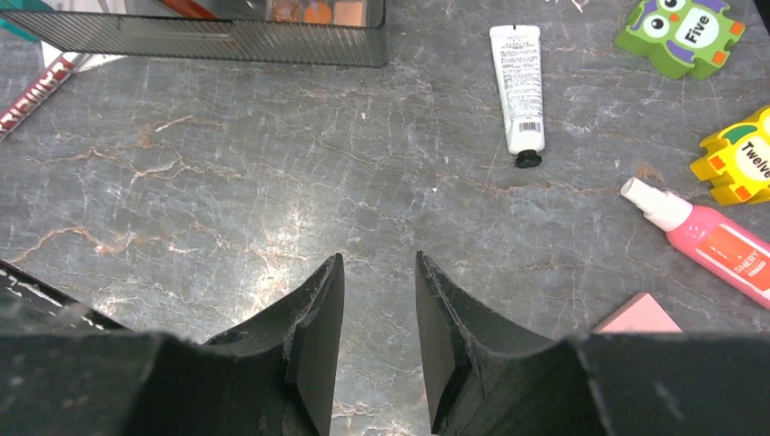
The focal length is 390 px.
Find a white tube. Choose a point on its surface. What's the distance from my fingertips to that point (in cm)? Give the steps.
Where the fingertips would meet: pixel (378, 263), depth ≈ 15.0 cm
White tube: pixel (514, 38), depth ≈ 29.6 cm
Forward = object depth - fingertip depth = 29.6 - 15.0 = 14.6 cm
Right of the fingertips ≈ 10.1 cm
Down from the fingertips ≈ -15.4 cm
Total distance = √(forward² + right² + down²) = √(14.6² + 10.1² + (-15.4)²) = 23.5 cm
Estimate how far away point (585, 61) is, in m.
0.295
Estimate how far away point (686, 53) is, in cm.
27.0
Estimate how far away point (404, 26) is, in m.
0.311
